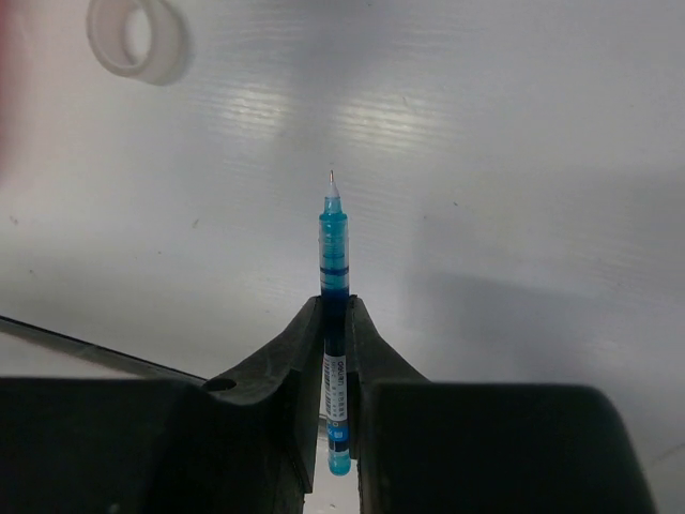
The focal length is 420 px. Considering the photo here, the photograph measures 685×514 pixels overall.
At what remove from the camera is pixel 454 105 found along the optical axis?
21.0 centimetres

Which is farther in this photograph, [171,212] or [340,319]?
[171,212]

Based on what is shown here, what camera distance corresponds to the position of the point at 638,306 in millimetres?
204

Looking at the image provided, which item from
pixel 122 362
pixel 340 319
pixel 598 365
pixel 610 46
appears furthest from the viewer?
pixel 122 362

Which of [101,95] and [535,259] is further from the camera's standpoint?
[101,95]

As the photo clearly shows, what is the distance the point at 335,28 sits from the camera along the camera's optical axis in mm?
219

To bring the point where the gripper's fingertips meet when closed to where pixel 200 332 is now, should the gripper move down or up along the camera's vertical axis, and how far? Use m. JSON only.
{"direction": "down", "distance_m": 0.034}

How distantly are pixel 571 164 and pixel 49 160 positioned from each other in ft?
1.092

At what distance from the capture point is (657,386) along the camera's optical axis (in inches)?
8.20

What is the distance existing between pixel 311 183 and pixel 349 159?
0.086 ft

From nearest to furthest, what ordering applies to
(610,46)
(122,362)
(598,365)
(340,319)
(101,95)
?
1. (340,319)
2. (610,46)
3. (598,365)
4. (101,95)
5. (122,362)

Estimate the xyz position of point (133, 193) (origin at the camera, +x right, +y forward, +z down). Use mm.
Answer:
(-146, 278, -40)

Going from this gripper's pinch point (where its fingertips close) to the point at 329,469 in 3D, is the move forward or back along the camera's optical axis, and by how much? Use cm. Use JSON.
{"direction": "back", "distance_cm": 8.9}

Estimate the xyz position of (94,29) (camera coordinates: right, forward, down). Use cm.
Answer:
(-15.0, 24.3, -13.1)

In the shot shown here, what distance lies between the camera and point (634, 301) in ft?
0.669

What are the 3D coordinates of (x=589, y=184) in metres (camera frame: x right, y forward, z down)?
(0.114, 0.200, -0.033)

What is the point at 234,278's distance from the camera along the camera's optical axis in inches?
10.55

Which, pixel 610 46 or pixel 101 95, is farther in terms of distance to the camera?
pixel 101 95

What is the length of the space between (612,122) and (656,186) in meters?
0.036

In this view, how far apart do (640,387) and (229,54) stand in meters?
0.285

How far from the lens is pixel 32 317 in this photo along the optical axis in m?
0.330

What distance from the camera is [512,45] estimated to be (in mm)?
197

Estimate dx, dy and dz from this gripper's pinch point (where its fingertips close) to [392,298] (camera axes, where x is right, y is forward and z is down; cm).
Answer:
(2.9, 9.1, 0.6)

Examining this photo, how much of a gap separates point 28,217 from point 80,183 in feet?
0.201

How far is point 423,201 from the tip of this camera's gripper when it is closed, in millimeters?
99

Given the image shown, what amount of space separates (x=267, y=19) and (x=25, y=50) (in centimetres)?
18.1

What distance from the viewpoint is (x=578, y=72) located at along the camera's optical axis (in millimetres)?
192
